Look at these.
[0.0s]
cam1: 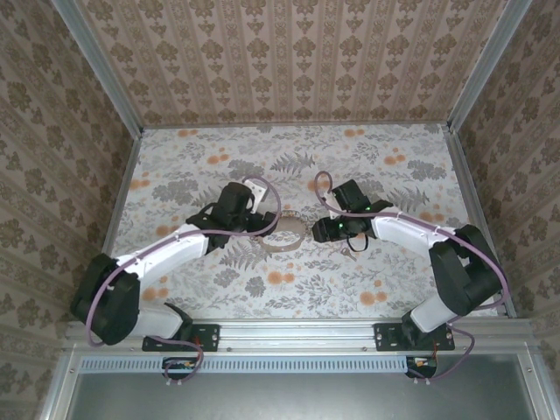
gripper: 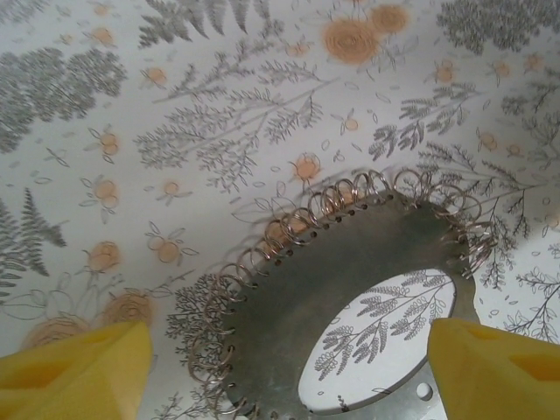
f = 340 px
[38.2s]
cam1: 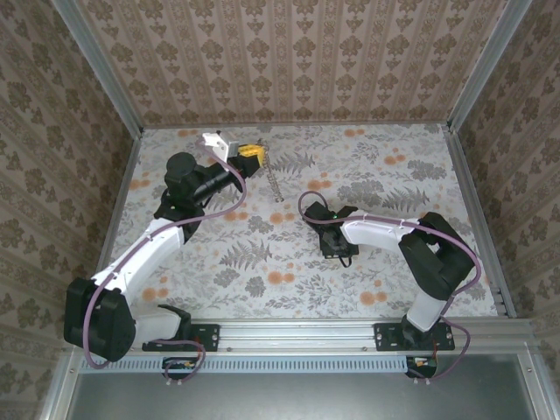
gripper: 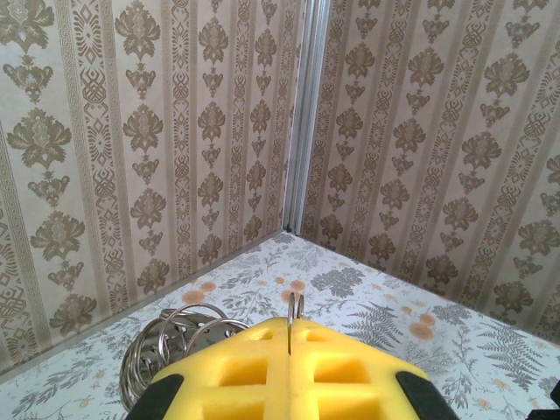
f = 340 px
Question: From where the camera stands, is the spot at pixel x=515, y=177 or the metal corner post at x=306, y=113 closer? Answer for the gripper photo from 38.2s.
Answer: Comparing the spot at pixel x=515, y=177 and the metal corner post at x=306, y=113, the smaller distance from the camera belongs to the spot at pixel x=515, y=177.

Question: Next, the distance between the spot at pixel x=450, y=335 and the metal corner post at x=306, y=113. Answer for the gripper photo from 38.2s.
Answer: The spot at pixel x=450, y=335 and the metal corner post at x=306, y=113 are 56.6 cm apart.

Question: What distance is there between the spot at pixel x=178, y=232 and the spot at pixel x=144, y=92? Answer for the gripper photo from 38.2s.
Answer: From the spot at pixel x=178, y=232 to the spot at pixel x=144, y=92 it is 26.2 cm.

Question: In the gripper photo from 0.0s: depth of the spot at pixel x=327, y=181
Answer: The camera is separated from the spot at pixel x=327, y=181 by 22.8 cm.

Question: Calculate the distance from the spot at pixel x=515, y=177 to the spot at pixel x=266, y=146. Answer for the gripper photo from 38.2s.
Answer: distance from the spot at pixel x=515, y=177 to the spot at pixel x=266, y=146 is roughly 50.6 cm

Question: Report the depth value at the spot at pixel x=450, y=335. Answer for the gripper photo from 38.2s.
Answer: Relative to the camera, the spot at pixel x=450, y=335 sits at a depth of 59.4 cm.

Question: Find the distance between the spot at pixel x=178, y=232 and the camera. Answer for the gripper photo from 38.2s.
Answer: The spot at pixel x=178, y=232 is at a depth of 65.1 cm.

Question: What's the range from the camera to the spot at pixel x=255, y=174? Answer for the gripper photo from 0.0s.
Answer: From where the picture was taken, the spot at pixel x=255, y=174 is about 22.8 cm away.

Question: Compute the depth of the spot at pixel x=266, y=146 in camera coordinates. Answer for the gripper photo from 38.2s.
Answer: The camera sees the spot at pixel x=266, y=146 at a depth of 78.8 cm.

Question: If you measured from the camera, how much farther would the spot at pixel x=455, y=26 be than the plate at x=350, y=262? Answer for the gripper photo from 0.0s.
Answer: Subtracting the depth of the plate at x=350, y=262 from that of the spot at pixel x=455, y=26 gives 6.9 cm.

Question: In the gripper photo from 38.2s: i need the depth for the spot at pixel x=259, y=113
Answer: The distance from the camera to the spot at pixel x=259, y=113 is 73.2 cm.

